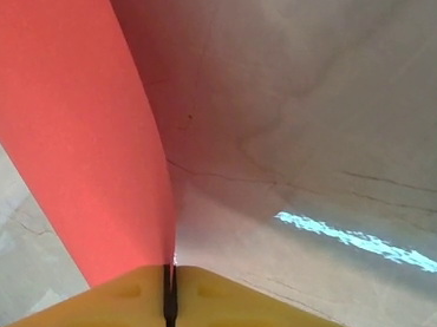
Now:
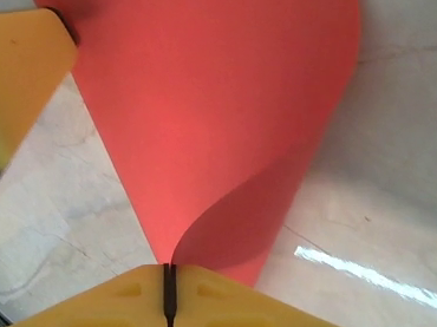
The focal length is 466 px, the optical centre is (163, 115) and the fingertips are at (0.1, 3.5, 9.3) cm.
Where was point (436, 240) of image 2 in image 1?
[246, 125]
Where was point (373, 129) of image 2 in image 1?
[174, 18]
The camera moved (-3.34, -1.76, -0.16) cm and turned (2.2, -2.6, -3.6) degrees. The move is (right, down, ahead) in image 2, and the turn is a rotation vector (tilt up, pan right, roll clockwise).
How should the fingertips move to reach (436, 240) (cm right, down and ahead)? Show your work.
Match in image 1: (246, 125)
Lens distortion: small
Corrected for the turn = (246, 125) rotated by (-2.2, 2.6, 3.6) degrees = (267, 149)
Shift in x = 267 − 436 = -169 px
Pixels from centre = 267 − 163 = 104 px
Depth = (focal length × move right − pixels from centre × move ahead) ÷ shift = (466 × (-3.34) − 104 × (-0.16)) ÷ (-169) = (-1556.44 − (-16.64)) ÷ (-169) = -1539.8 ÷ (-169) = 9.1 cm
Right of the camera = (x − centre x) × depth ÷ focal length = (436 − 163) × 9.1 ÷ 466 = 5.3 cm
Down from the camera = (y − centre y) × depth ÷ focal length = (240 − 115) × 9.1 ÷ 466 = 2.4 cm
From the fingertips = (right, down, depth) − fingertips = (5.3, 2.4, 9.1) − (0.1, 3.5, 9.3) = (5.2, -1.1, -0.2) cm
Would the fingertips close on that exact spot? no
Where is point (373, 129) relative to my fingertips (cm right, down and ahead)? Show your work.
Match in image 1: (174, 18)
Lens distortion: small
Corrected for the turn = (174, 18) rotated by (-2.2, 2.6, 3.6) degrees = (201, 38)
Shift in x = 201 − 373 = -172 px
Pixels from centre = 201 − 163 = 38 px
Depth = (focal length × move right − pixels from centre × move ahead) ÷ shift = (466 × (-3.34) − 38 × (-0.16)) ÷ (-172) = (-1556.44 − (-6.08)) ÷ (-172) = -1550.36 ÷ (-172) = 9.0 cm
Right of the camera = (x − centre x) × depth ÷ focal length = (373 − 163) × 9.0 ÷ 466 = 4.1 cm
Down from the camera = (y − centre y) × depth ÷ focal length = (129 − 115) × 9.0 ÷ 466 = 0.3 cm
From the fingertips = (right, down, depth) − fingertips = (4.1, 0.3, 9.0) − (0.1, 3.5, 9.3) = (4.0, -3.2, -0.3) cm
Would the fingertips close on that exact spot? no
